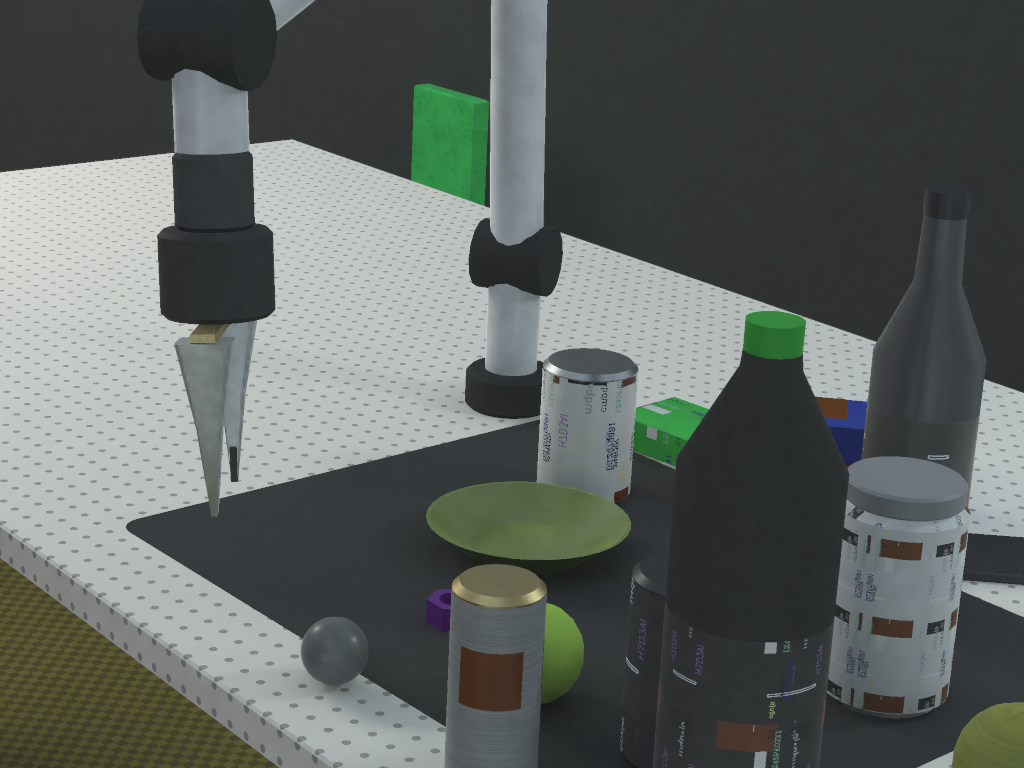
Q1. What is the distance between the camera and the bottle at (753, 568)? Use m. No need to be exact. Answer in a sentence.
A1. Its depth is about 1.0 m.

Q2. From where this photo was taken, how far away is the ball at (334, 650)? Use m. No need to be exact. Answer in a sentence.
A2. Its depth is about 1.3 m.

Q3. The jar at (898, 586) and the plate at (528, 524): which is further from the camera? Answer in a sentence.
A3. The plate lies farther out.

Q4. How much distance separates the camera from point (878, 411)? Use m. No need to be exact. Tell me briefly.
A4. 1.4 m.

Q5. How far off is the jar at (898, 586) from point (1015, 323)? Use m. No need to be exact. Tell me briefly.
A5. Estimated: 3.1 m.

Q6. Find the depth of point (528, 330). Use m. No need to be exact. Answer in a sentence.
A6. That's 1.8 m.

